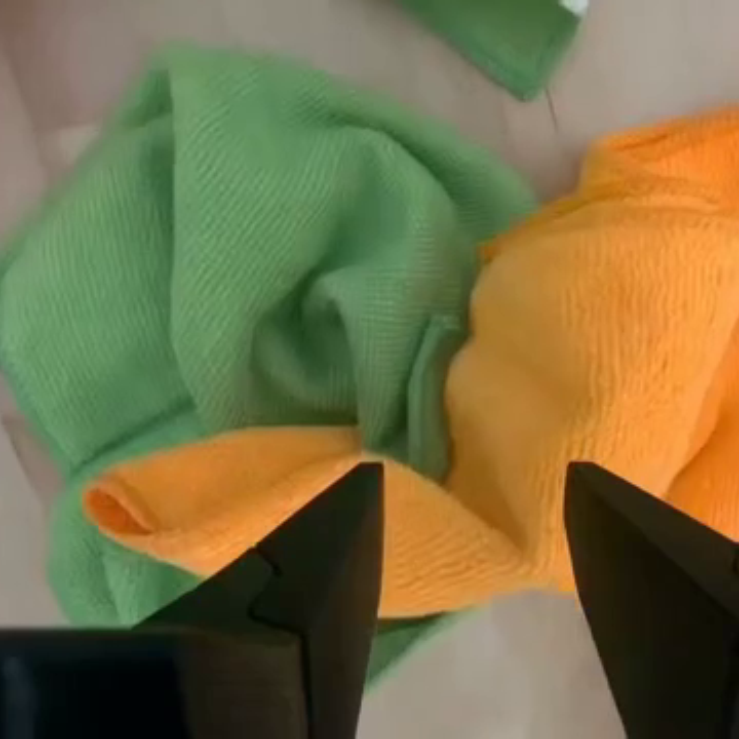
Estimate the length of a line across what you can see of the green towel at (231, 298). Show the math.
True size ≈ 15.9 cm
Opposite edges: (17, 400), (505, 168)
Size in the image = √((505 - 17)² + (400 - 168)²) = 540 px
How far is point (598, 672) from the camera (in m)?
0.266
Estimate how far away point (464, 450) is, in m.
0.165
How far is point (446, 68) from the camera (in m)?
0.205
